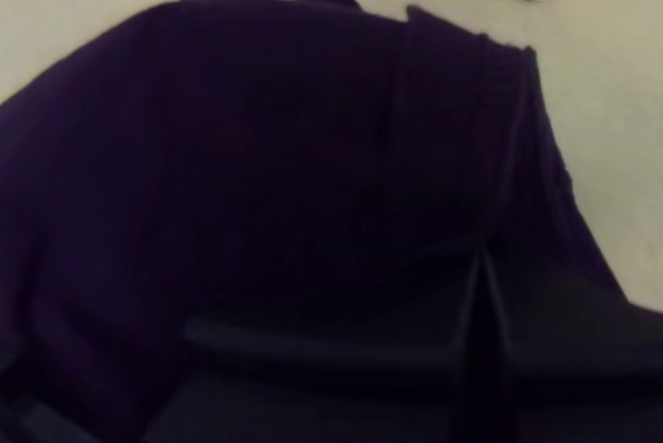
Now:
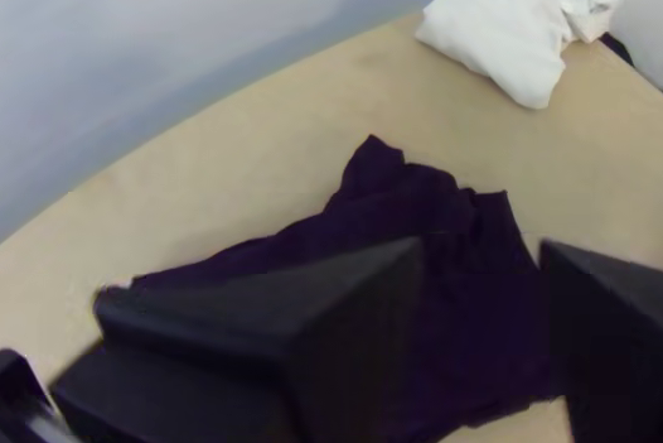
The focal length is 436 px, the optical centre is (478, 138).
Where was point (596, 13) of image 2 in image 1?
out of view
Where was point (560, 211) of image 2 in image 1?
[593, 150]
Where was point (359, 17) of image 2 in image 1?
out of view
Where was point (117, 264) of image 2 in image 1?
out of view
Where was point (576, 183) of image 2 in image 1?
[609, 113]
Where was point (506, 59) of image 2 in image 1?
out of view
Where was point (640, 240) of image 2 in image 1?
out of view
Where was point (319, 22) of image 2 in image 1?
out of view
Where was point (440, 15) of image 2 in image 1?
out of view
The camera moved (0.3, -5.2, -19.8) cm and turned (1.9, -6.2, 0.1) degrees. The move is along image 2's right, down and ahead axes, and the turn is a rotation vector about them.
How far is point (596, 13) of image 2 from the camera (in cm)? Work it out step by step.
In image 1: out of view, so can't triangulate
Depth by eye ≈ 54.0 cm
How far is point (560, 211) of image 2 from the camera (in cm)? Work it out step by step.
In image 1: (593, 150)
Lens distortion: small
Corrected for the turn = (593, 150) rotated by (-1.9, 6.2, -0.1) degrees = (645, 165)
Shift in x = 645 - 560 = 85 px
Pixels from centre = 645 - 478 = 167 px
Depth = (focal length × move right - pixels from centre × move ahead) / shift = (436 × 0.3 - 167 × (-19.8)) / 85 = (130.8 - (-3306.6)) / 85 = 3437.4 / 85 = 40.4 cm
